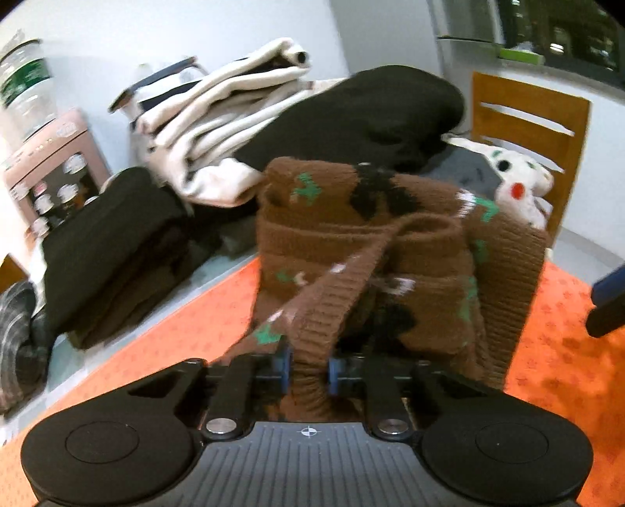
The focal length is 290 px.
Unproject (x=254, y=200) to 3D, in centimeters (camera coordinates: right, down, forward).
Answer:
(-6.7, -8.9, 34.9)

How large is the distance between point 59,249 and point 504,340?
48.2 centimetres

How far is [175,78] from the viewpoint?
0.467 m

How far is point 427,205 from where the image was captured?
6.02 inches

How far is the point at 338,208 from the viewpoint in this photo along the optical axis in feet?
0.567

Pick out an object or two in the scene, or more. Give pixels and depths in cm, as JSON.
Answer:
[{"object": "brown knitted sweater", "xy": [391, 250], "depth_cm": 14.1}, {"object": "orange table cover", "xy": [555, 351], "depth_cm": 17.0}]

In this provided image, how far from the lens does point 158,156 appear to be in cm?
32.5

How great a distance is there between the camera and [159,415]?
0.058 meters

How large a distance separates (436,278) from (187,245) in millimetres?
285

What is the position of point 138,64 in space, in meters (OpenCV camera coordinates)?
(-0.538, -0.659, 0.629)

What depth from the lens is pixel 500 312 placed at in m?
0.154

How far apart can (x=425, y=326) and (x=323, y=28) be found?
1.314 m

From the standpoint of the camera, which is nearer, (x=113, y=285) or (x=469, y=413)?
(x=469, y=413)

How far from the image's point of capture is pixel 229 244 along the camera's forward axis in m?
0.360

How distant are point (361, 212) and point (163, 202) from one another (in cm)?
23.7

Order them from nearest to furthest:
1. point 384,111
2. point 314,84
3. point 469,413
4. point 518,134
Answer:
point 469,413
point 384,111
point 518,134
point 314,84

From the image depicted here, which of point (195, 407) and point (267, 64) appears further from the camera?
point (267, 64)

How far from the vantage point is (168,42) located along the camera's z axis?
0.647 meters
